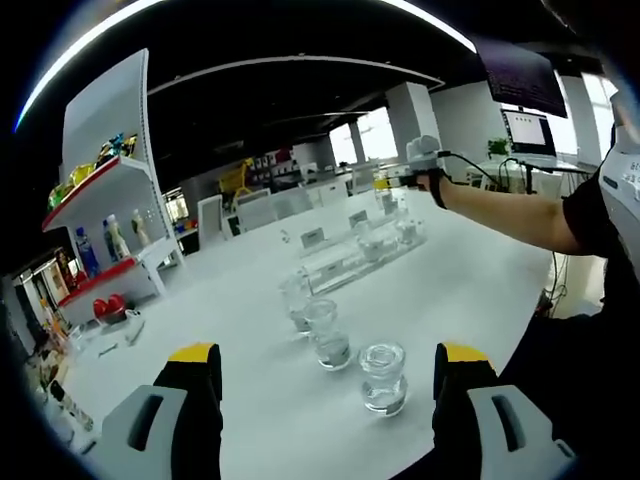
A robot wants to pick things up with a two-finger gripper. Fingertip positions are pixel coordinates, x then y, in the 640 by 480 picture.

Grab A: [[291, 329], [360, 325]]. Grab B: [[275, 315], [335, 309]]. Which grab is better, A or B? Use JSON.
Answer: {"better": "A", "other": "slips"}

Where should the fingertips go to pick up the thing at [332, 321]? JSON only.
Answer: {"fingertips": [[300, 337], [350, 321]]}

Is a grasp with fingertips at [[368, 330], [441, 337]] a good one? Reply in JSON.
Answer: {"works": false, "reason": "misses"}

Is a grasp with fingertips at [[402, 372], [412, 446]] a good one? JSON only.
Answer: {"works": false, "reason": "finger_hits_object"}

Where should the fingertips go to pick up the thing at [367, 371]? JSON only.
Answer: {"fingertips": [[354, 352], [410, 402]]}

